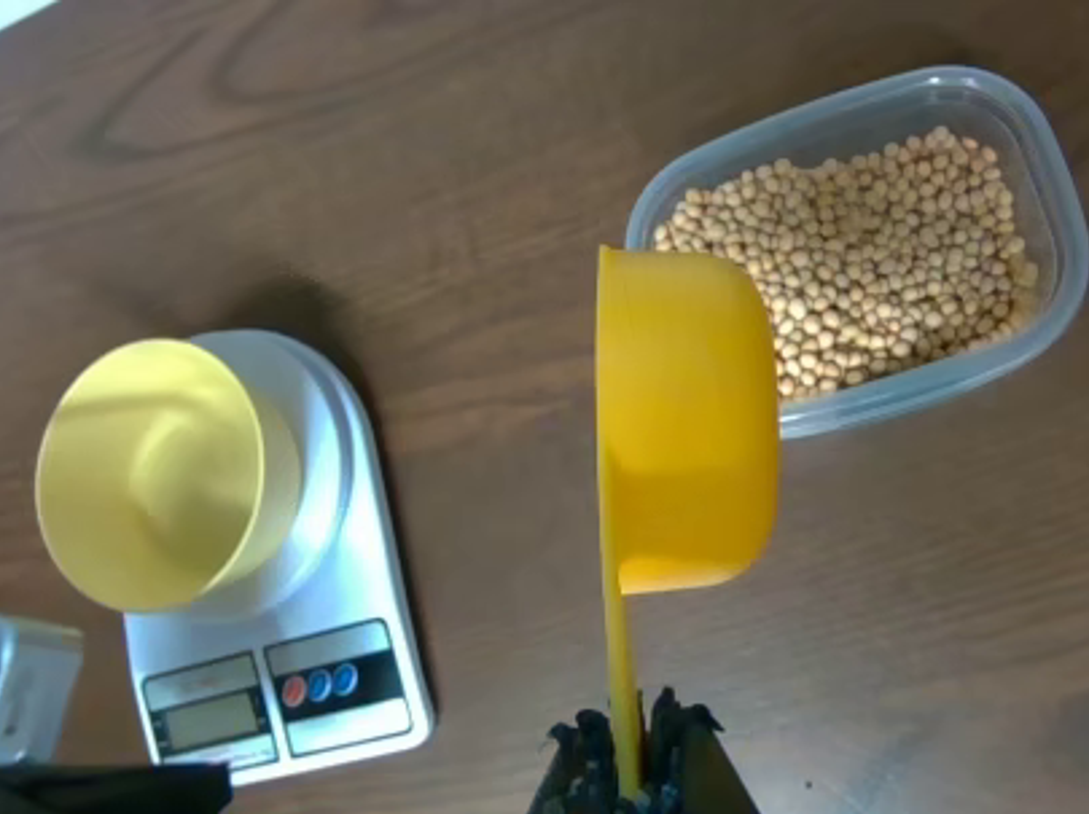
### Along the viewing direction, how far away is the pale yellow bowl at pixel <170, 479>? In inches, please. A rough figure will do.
17

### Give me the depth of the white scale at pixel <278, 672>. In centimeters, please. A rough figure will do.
42

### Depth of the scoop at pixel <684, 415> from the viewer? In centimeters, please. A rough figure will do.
12

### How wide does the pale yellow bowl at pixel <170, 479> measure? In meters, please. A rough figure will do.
0.11

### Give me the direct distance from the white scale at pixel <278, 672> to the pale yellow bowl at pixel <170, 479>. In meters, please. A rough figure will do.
0.11

